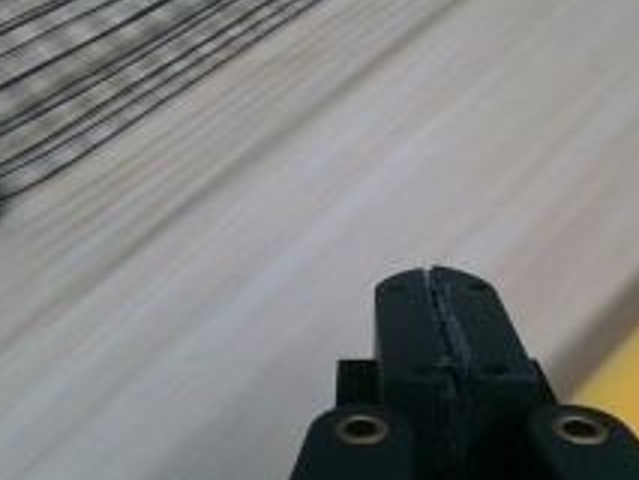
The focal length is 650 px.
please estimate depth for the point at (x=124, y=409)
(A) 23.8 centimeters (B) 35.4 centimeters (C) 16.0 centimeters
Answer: (C)
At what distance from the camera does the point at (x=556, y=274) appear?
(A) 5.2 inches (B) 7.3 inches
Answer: (B)
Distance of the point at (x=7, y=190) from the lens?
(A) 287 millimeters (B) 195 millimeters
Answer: (B)
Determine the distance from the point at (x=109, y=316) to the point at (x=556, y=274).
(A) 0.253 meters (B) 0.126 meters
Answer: (B)
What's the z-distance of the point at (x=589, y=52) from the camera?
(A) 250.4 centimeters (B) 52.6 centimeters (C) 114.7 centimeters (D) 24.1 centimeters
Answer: (D)
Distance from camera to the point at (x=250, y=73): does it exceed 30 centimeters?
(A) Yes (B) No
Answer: (B)
